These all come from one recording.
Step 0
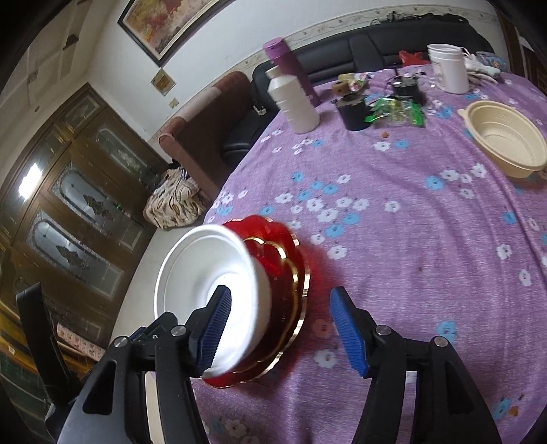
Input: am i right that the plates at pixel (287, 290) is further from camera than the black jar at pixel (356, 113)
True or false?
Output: false
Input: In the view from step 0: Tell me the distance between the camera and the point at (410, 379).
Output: It's roughly 121 mm from the lens.
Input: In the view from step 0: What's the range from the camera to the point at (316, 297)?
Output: Roughly 202 mm.
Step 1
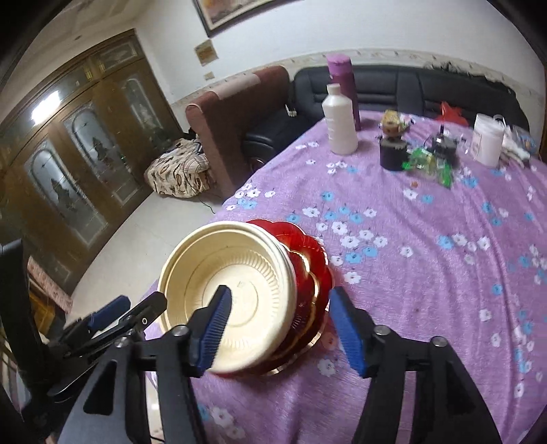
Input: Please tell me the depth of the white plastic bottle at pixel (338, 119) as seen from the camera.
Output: Roughly 388 mm from the viewpoint.
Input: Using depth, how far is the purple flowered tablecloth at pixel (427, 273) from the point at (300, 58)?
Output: Best guess: 1955 mm.
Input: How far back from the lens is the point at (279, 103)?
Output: I'd say 1532 mm.
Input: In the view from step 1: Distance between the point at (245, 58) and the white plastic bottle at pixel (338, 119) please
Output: Around 1994 mm.
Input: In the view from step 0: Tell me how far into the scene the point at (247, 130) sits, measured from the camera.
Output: Somewhere near 1348 mm.
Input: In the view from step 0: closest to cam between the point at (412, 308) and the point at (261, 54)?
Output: Looks like the point at (412, 308).
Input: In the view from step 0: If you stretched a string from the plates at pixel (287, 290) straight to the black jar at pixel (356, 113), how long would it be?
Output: Looks like 320 mm.
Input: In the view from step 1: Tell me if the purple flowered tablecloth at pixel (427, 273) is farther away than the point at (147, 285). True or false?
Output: false
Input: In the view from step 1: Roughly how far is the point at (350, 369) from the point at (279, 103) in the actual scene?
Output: My estimate is 1846 mm.
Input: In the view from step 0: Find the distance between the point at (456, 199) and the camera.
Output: The point at (456, 199) sits about 177 mm away.
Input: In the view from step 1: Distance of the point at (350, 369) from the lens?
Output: The camera is 181 mm from the point at (350, 369).
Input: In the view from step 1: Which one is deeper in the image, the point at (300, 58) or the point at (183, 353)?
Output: The point at (300, 58) is more distant.
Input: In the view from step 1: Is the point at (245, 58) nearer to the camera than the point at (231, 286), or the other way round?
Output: Pretty sure it's the point at (231, 286).
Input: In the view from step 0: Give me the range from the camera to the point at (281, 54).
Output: The point at (281, 54) sits about 378 mm away.
